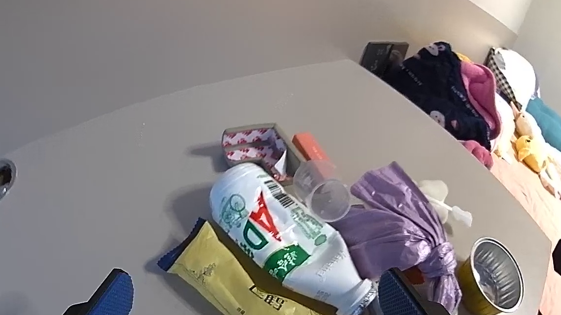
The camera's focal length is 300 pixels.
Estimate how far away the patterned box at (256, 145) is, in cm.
26.8
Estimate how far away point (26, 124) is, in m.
0.242
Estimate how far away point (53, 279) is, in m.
0.185
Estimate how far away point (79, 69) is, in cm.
24.6
